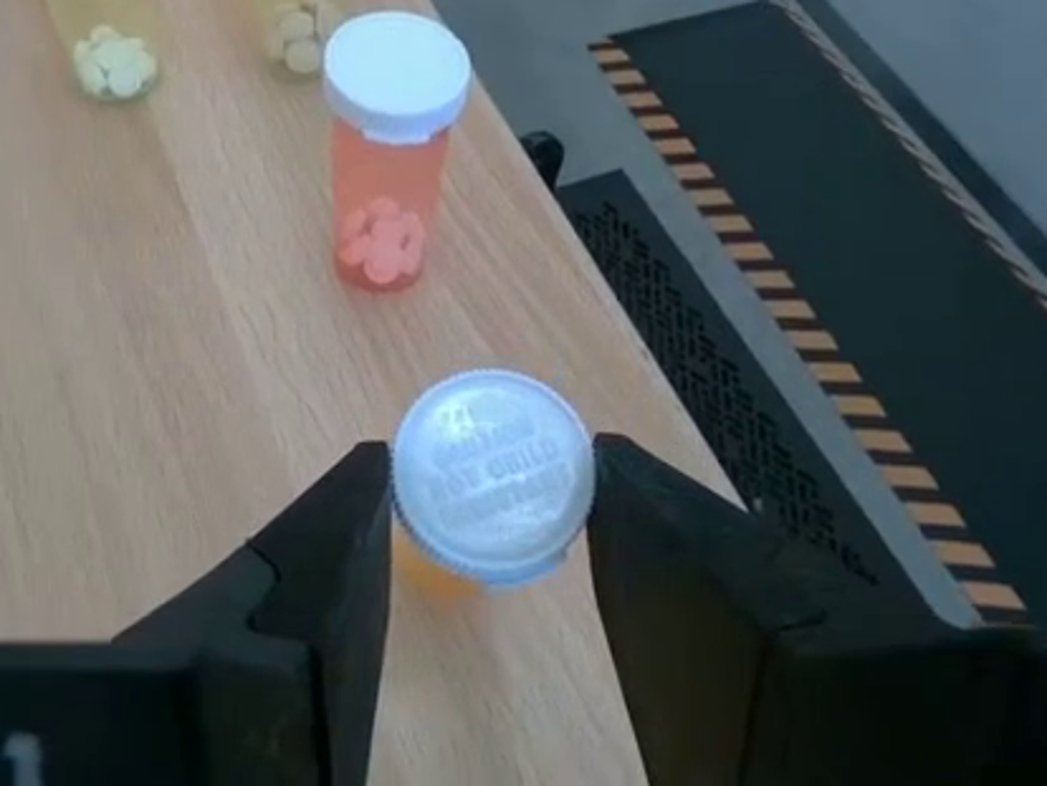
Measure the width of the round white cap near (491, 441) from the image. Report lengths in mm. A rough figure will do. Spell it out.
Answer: Twenty-five millimetres
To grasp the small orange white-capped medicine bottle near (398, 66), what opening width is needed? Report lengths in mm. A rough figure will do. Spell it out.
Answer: Twenty-three millimetres
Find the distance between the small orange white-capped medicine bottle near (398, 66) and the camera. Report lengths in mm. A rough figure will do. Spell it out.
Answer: One hundred forty-seven millimetres
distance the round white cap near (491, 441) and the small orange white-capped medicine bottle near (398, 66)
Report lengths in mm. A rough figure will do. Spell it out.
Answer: Seventy-six millimetres
